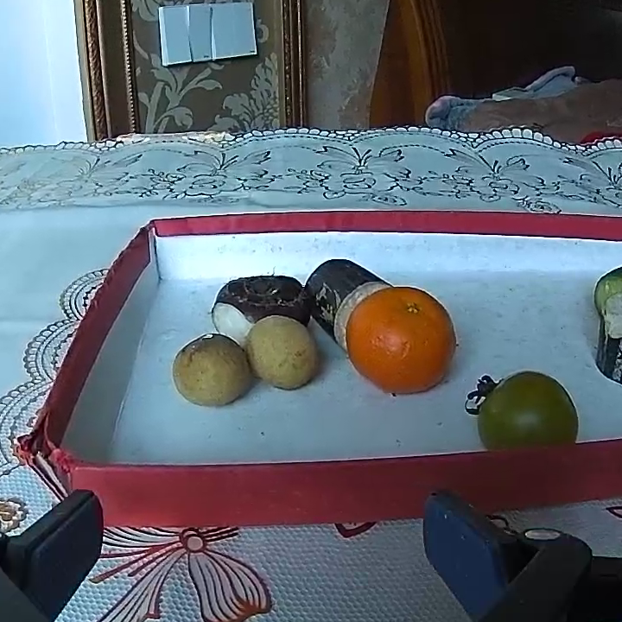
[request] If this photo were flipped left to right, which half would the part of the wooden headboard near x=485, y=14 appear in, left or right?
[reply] Left.
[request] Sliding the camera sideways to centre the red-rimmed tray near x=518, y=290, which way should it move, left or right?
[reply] Right.
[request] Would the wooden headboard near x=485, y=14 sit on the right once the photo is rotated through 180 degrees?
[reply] No.
